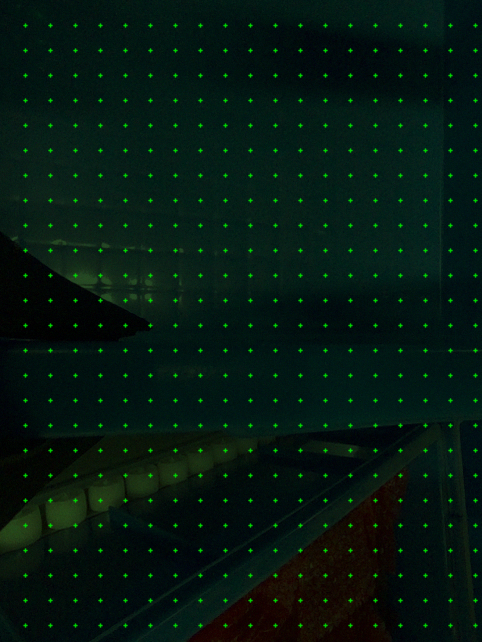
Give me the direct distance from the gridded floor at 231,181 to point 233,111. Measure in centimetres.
about 4.2 centimeters
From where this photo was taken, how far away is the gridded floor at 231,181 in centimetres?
about 24.3 centimeters
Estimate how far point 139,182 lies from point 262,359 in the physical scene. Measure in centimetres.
about 18.8 centimeters
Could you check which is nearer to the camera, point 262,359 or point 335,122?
point 262,359
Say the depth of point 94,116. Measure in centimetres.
about 21.9 centimeters
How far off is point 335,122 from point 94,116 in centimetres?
about 14.9 centimeters
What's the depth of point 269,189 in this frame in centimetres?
about 25.0 centimeters
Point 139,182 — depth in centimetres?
about 22.7 centimeters
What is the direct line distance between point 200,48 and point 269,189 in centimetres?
about 9.1 centimeters
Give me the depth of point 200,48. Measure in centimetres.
about 23.6 centimeters
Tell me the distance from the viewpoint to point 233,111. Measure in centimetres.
about 24.2 centimeters
